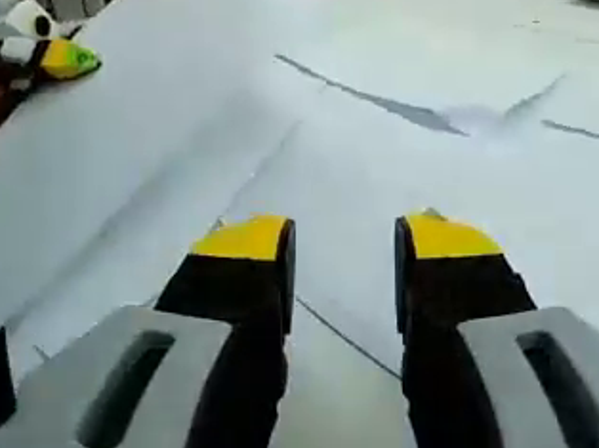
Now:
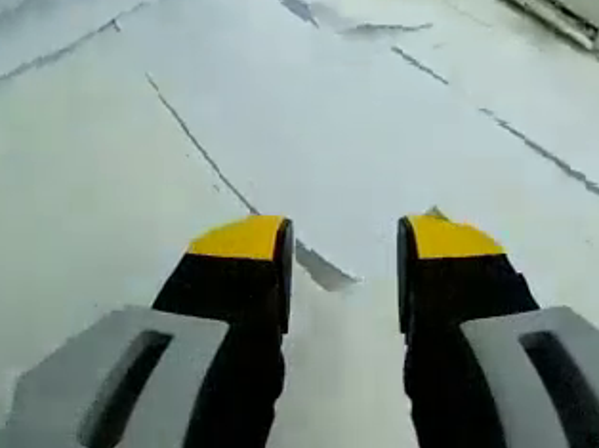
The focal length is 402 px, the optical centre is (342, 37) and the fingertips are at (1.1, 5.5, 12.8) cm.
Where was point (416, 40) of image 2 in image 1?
[559, 101]
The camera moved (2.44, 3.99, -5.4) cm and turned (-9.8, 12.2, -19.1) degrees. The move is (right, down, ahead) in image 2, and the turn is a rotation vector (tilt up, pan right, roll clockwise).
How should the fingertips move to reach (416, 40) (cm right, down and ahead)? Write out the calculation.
Match in image 1: (559, 101)
Lens distortion: too large to triangulate
Depth by eye ≈ 37.5 cm
Right of the camera = (x − centre x) × depth ÷ focal length = (416 − 342) × 37.5 ÷ 402 = 6.9 cm
Down from the camera = (y − centre y) × depth ÷ focal length = (40 − 37) × 37.5 ÷ 402 = 0.3 cm
Offset = (right, down, depth) − fingertips = (6.9, 0.3, 37.5) − (1.1, 5.5, 12.8) = (5.8, -5.2, 24.7) cm
Would closing now pinch that exact spot? no
